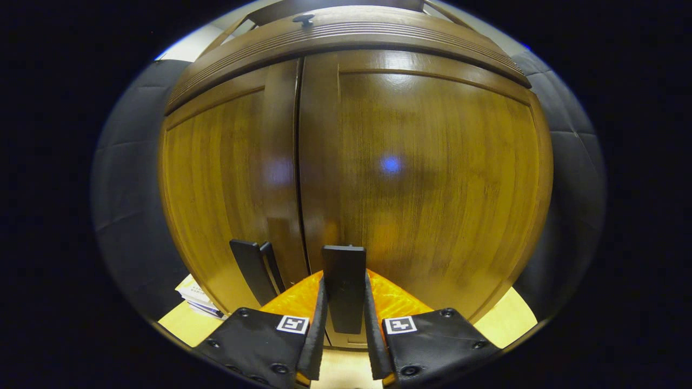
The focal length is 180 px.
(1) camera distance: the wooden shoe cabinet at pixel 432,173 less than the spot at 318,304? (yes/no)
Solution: no
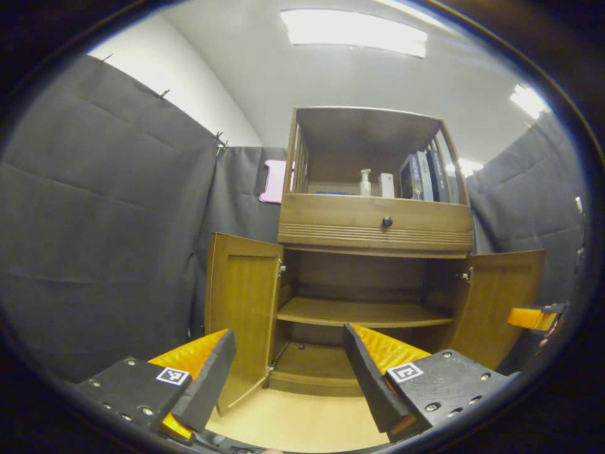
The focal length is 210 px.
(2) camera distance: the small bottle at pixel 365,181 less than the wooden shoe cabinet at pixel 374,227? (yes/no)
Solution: no
